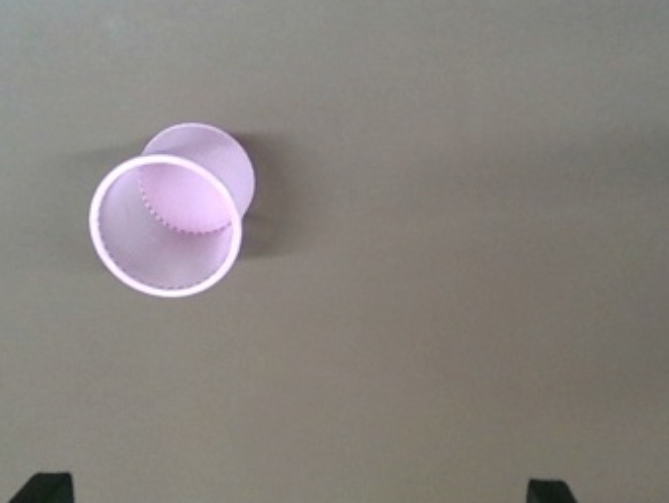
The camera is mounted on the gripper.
- Give the depth of the spot at (543, 333) relative to the camera. I need it in inches. A rough figure will do. Number only.
= 23
- what is distance of the spot at (46, 32) to the camera
I need it in inches. A rough figure will do. Number only.
= 20
- Could you estimate how far the spot at (386, 430) is from the camera? I need it in inches. A rough figure will do. Number only.
= 25
- What is the distance between the camera and the spot at (420, 96)? I need it in inches. A rough figure will do. Number only.
= 21
- From the camera, how far is the spot at (208, 48)? I need it in inches. A rough figure will do. Number only.
= 20
- Given 40 in, is the spot at (541, 288) nearer the camera than that?
= Yes
- Give an estimate of the distance between the spot at (541, 288) and the spot at (208, 48). I need it in inches. A rough figure will do. Number only.
= 12
